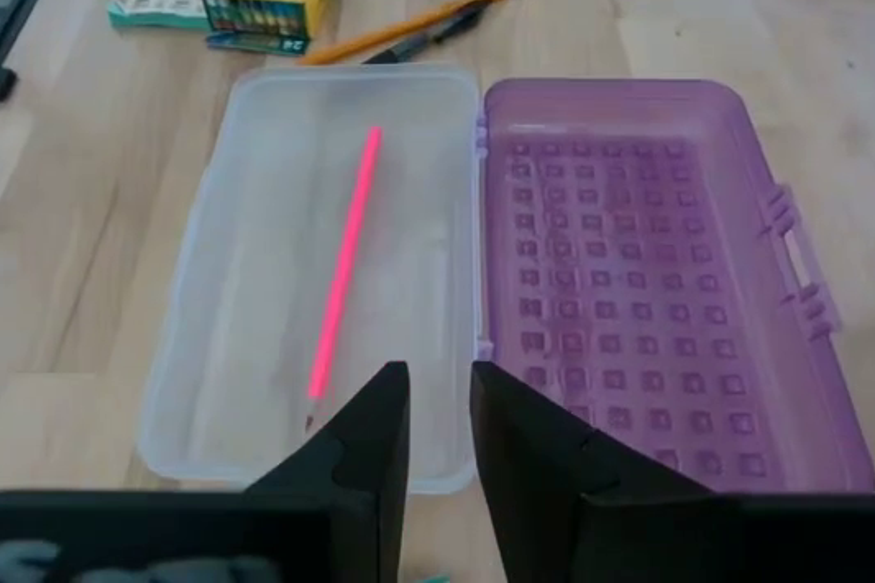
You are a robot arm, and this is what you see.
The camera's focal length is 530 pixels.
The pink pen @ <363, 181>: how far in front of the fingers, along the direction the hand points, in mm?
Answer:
Roughly 199 mm ahead of the tips.
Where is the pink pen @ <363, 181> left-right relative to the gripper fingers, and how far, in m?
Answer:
Approximately 0.024 m to the left.
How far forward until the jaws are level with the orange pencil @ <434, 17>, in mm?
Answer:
306 mm forward.
